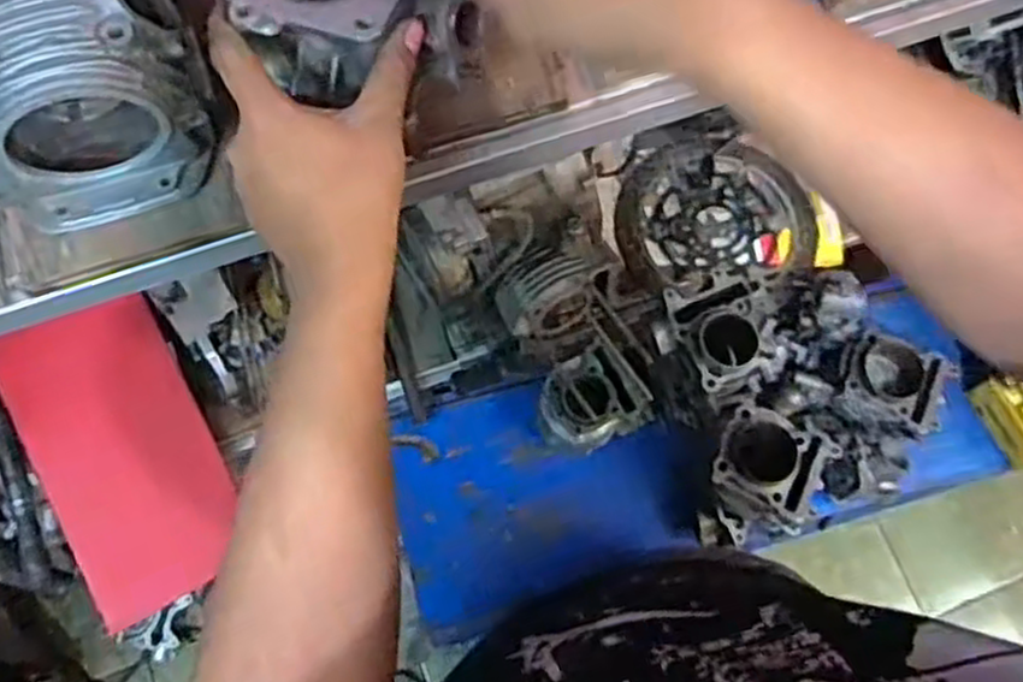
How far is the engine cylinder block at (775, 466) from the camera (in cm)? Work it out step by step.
Opposite edges: (788, 417), (738, 547)
Actual size ≈ 15.2 cm
Size in pixels = √((788 − 738)² + (547 − 417)²) = 139 px
Focal length ≈ 900 px
Distance from the camera = focal length × actual size ÷ size in pixels = 900 × 15.2 ÷ 139 = 98.4 cm
